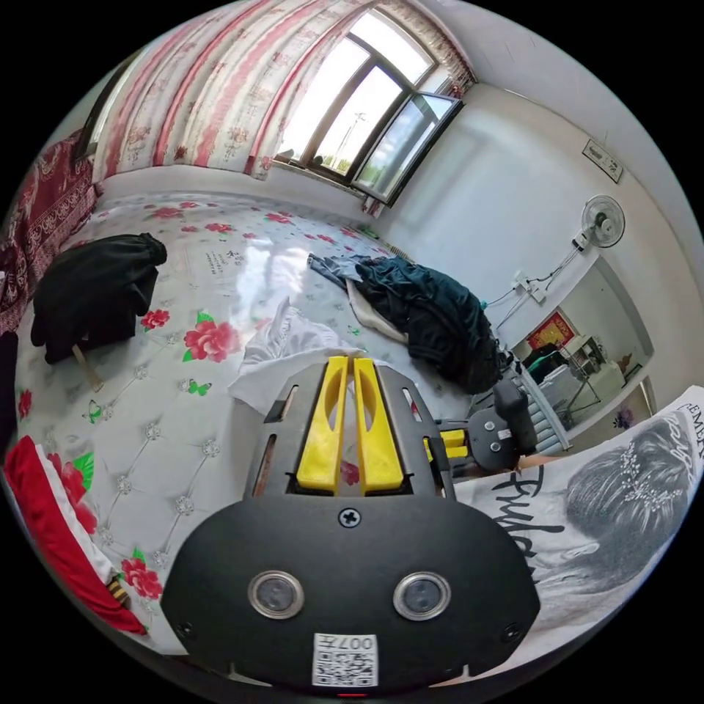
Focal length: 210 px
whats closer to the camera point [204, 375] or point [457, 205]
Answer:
point [204, 375]
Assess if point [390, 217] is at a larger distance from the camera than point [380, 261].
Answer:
yep
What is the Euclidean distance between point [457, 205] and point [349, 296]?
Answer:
about 6.7 feet
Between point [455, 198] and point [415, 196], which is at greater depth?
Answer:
point [415, 196]
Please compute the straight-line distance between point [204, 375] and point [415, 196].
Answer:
about 9.4 feet
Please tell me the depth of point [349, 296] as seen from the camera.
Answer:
about 3.5 feet
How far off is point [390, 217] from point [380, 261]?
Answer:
about 5.8 feet
